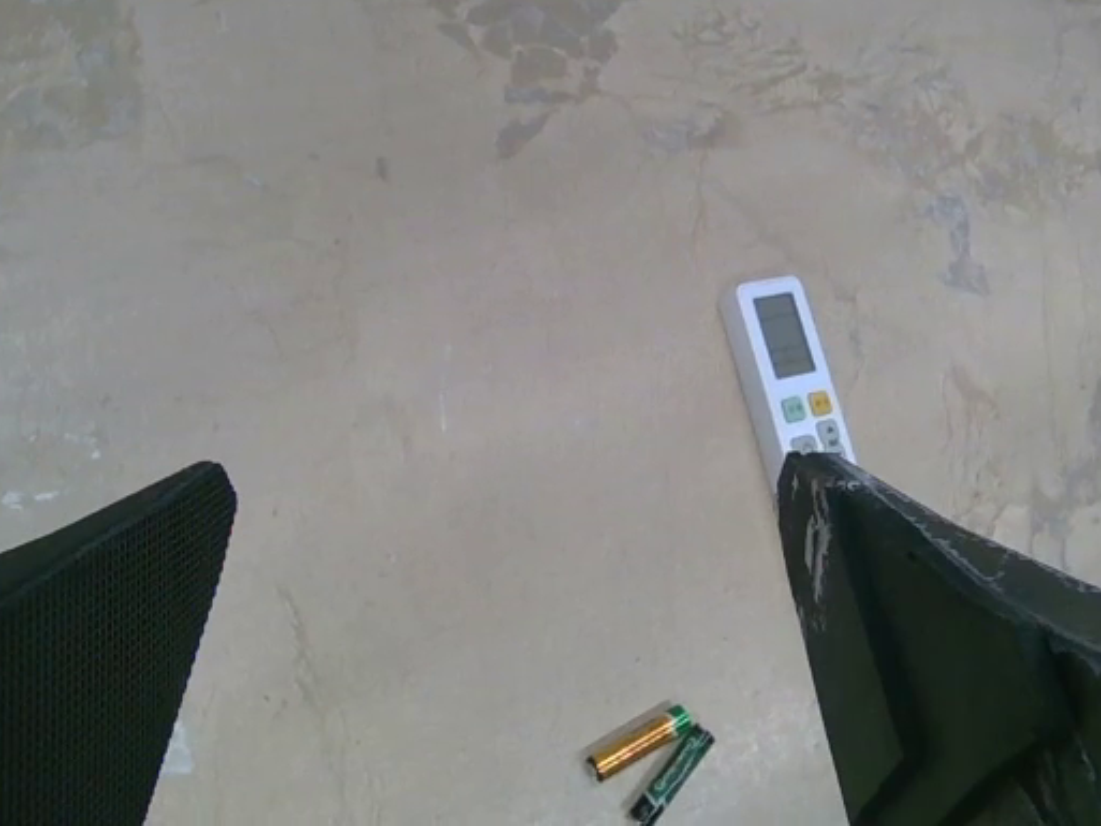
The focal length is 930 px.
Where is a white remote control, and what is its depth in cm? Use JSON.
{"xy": [775, 344], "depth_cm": 40.9}
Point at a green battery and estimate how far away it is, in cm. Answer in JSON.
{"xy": [694, 745], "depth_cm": 36.0}
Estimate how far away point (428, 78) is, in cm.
41.4
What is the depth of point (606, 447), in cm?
39.1
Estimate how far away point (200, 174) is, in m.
0.370
